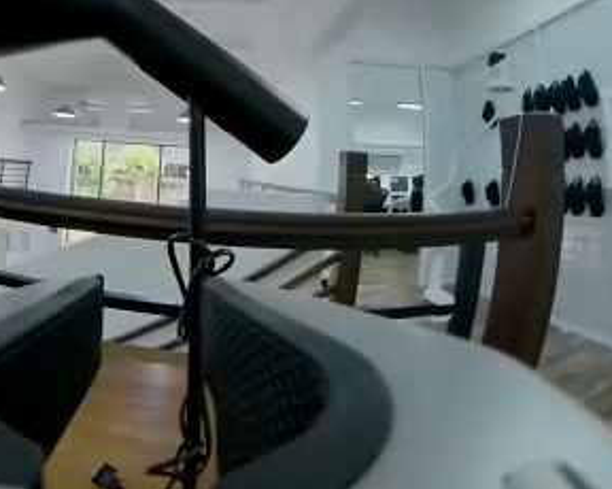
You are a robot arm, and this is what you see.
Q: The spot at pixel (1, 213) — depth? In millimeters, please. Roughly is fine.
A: 604
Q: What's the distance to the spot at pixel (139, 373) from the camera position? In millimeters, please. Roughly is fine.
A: 610
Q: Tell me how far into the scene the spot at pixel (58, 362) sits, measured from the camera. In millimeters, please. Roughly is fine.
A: 81
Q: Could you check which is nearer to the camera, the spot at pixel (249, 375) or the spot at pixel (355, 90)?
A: spot at pixel (249, 375)
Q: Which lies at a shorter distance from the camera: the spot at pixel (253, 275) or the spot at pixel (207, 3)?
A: spot at pixel (253, 275)
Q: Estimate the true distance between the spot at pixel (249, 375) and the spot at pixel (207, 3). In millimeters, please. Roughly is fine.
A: 5521
